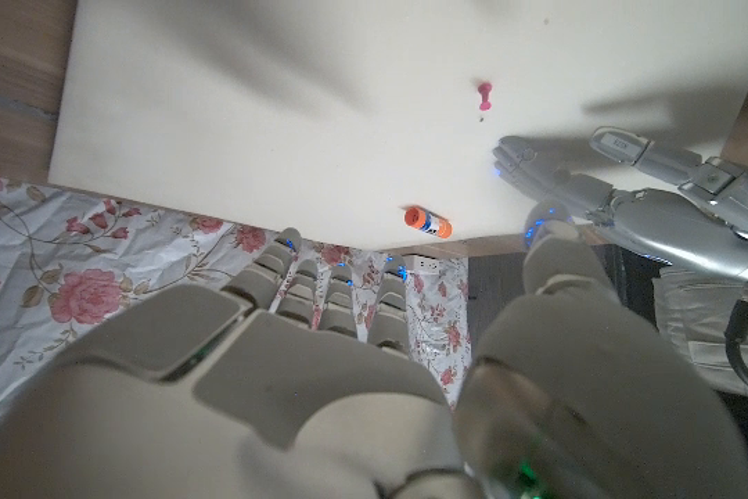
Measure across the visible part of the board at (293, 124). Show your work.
Real span ≈ 52.5 cm
Edge pixels: (58, 124), (729, 124)
Span in the image = 729 - 58 = 671 px
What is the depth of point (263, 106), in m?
0.224
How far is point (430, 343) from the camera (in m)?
1.013
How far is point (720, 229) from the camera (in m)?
0.201
